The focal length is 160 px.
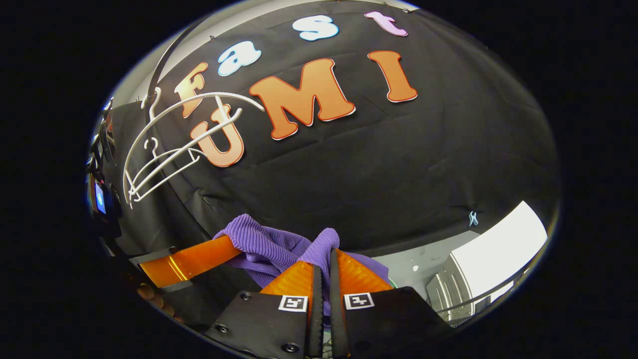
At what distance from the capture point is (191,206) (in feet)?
2.362

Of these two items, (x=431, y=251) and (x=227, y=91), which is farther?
(x=431, y=251)

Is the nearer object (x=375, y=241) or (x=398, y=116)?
(x=398, y=116)

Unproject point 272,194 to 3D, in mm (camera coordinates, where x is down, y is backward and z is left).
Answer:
(69, -813, 253)

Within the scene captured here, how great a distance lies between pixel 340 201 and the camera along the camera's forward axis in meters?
0.836

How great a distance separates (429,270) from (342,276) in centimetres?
141.3

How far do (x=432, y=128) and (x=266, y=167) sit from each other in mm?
841

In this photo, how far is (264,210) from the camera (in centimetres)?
87.4

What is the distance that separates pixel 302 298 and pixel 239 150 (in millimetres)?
746

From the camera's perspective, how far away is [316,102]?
569 millimetres

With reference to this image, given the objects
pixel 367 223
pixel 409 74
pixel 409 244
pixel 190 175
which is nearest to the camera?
pixel 409 74

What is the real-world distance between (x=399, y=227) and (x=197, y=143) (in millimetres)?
1364

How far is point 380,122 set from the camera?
2.002 feet

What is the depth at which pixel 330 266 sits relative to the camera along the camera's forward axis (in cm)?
11.2

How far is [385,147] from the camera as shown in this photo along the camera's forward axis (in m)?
0.669

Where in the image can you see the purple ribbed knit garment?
(269, 244)

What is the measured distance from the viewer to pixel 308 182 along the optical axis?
0.775 m

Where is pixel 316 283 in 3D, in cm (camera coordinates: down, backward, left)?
(7.1, -8.2, 0.2)
